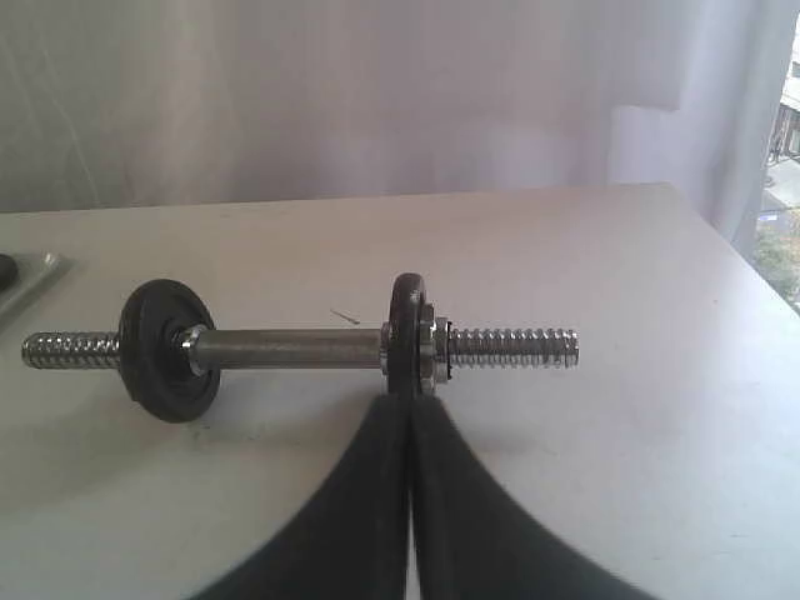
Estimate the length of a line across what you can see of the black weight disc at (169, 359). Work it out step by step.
True size ≈ 9.1 cm
Endpoints: (167, 280), (171, 421)
Apparent size = √((171 − 167)² + (421 − 280)²) = 141 px
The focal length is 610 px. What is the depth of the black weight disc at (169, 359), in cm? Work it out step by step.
Depth = focal length × true size ÷ apparent size = 610 × 9.1 ÷ 141 = 39.4 cm
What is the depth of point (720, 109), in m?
0.678
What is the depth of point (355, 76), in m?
0.678
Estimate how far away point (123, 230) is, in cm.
70.0
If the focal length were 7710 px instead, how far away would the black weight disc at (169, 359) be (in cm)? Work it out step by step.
Depth = focal length × true size ÷ apparent size = 7710 × 9.1 ÷ 141 = 497.6 cm
